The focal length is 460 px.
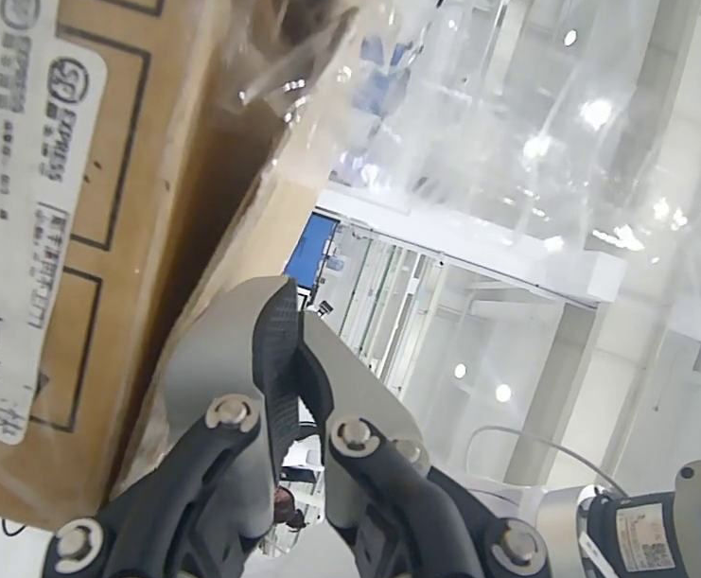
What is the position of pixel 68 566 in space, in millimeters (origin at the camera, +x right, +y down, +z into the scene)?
(-42, 42, 60)

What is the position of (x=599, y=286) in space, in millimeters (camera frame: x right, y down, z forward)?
(2647, -23, 5130)

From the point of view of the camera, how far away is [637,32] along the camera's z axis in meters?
4.589

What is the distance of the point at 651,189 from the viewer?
4.657 m

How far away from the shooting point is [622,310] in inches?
201.35

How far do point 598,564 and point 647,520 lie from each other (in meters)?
0.030

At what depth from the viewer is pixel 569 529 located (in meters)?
0.223

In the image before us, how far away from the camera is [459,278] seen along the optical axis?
263.32 inches

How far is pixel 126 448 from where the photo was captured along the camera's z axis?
4.17 inches

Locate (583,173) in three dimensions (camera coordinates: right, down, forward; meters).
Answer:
(2.375, -1.180, 4.960)

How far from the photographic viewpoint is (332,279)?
6.273 m

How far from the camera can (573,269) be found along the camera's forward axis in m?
5.317

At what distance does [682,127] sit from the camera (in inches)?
179.28
